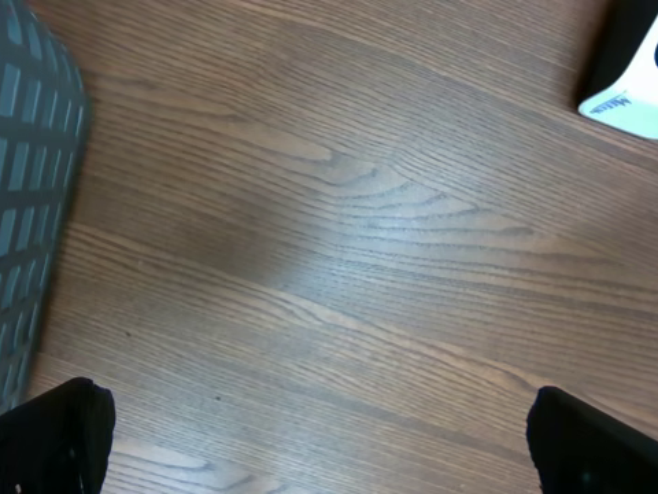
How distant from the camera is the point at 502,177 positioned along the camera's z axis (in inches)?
14.93

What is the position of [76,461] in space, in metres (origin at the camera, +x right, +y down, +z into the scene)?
(-0.050, 0.042, 0.085)

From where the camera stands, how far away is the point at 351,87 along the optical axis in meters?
0.36

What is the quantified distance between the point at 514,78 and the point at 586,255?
0.543ft

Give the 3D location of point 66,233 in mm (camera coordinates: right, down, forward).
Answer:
(-208, -10, 344)

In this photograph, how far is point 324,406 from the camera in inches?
15.12

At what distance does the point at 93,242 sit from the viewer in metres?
0.35

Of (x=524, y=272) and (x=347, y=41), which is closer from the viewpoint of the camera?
(x=347, y=41)

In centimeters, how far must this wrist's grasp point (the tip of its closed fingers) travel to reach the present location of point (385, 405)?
31.7

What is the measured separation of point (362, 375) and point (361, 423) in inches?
1.73

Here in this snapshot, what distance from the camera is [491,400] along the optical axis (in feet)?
1.31

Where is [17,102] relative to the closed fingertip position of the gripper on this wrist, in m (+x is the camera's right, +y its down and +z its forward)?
(-0.147, -0.104, 0.114)

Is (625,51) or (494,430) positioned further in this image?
(494,430)

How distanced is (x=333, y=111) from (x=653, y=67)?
22.8 cm

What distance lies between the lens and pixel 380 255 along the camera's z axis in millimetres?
375

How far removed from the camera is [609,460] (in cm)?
7.2

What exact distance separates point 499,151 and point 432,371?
0.20 meters

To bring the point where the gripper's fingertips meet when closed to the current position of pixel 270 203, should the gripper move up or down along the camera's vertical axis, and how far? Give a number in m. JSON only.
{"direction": "up", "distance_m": 0.069}

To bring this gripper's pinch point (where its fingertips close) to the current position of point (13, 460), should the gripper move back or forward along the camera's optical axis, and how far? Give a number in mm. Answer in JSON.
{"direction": "back", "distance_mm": 28}

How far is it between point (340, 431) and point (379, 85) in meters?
0.29

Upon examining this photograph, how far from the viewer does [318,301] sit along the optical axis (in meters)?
0.37

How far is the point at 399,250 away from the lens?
376 millimetres

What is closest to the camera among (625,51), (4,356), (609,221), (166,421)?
(4,356)

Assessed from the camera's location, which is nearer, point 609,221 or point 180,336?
point 180,336

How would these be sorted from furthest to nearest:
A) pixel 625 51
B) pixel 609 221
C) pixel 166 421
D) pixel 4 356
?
pixel 609 221, pixel 166 421, pixel 625 51, pixel 4 356

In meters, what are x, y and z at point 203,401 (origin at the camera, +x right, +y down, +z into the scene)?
(-0.106, 0.130, 0.371)

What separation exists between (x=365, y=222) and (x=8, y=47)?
0.26 metres
